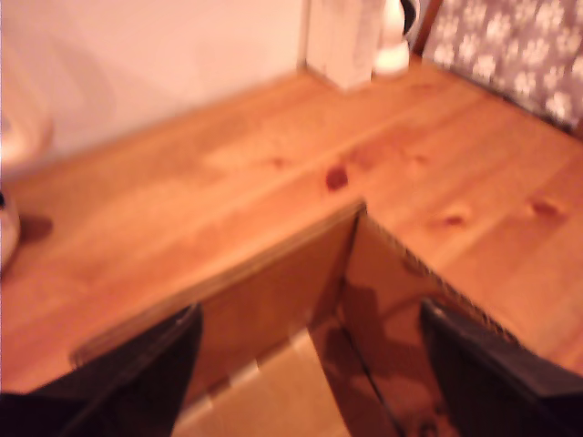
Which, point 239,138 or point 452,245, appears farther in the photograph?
point 239,138

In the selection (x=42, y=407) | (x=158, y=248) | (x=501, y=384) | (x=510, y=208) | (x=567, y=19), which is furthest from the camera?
(x=567, y=19)

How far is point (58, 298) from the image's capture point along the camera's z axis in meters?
0.364

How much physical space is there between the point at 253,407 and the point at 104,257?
20.5 centimetres

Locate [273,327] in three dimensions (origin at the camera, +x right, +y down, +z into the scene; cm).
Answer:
(-1.5, 7.7, 30.2)

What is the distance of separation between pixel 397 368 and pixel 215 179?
0.285m

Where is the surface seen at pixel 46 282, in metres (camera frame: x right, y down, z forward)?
(-0.223, 0.055, 0.373)

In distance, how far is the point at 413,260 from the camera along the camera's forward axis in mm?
203

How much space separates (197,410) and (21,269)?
21.9 cm

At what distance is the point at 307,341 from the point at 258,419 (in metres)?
0.069

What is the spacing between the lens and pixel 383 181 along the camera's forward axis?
18.65 inches

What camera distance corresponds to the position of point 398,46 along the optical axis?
0.621 m

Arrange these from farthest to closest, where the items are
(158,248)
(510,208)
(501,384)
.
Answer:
(510,208)
(158,248)
(501,384)

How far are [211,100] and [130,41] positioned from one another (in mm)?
144

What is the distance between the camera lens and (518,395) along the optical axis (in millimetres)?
79

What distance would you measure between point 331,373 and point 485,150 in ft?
1.176

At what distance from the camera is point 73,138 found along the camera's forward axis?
507 millimetres

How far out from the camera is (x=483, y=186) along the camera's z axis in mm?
480

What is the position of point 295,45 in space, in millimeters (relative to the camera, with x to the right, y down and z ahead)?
(2, -269, 629)

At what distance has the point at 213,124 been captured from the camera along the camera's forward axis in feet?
1.696

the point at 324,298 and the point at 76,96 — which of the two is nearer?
the point at 324,298

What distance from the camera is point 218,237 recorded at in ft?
1.354
